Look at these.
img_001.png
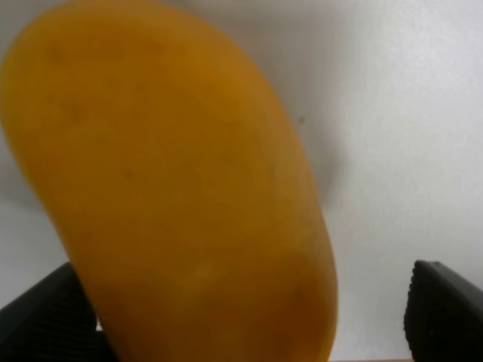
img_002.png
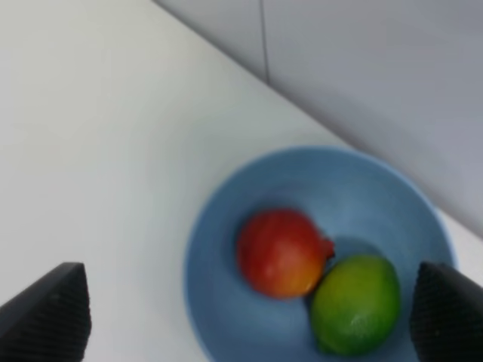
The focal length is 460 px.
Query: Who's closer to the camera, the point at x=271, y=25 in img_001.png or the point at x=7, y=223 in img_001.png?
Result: The point at x=271, y=25 in img_001.png
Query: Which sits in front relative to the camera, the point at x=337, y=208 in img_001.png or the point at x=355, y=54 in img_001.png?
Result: The point at x=355, y=54 in img_001.png
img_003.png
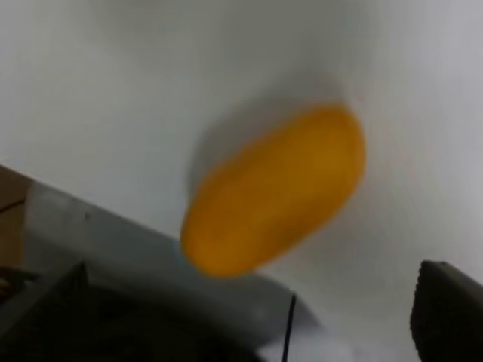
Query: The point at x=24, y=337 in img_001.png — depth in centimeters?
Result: 8.2 cm
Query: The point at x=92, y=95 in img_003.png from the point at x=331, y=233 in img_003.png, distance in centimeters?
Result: 18.1 cm
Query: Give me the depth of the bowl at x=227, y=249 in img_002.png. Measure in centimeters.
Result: 41.6 cm
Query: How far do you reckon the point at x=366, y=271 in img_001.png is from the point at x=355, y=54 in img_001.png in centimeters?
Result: 8.5 cm
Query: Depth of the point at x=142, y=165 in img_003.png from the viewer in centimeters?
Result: 31.4 cm
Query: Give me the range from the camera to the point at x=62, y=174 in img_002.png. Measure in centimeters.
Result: 50.9 cm
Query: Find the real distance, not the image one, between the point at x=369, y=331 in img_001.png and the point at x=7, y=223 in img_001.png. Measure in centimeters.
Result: 14.5 cm
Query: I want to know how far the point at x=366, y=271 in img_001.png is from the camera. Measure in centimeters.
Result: 17.5 cm
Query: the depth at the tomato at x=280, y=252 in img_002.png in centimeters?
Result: 37.4 cm
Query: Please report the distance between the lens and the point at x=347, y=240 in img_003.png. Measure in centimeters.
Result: 28.2 cm
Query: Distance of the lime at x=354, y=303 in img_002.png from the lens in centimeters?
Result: 35.6 cm
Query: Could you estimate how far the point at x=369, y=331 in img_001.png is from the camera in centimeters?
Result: 19.3 cm
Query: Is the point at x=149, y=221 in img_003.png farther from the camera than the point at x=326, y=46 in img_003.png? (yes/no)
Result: Yes
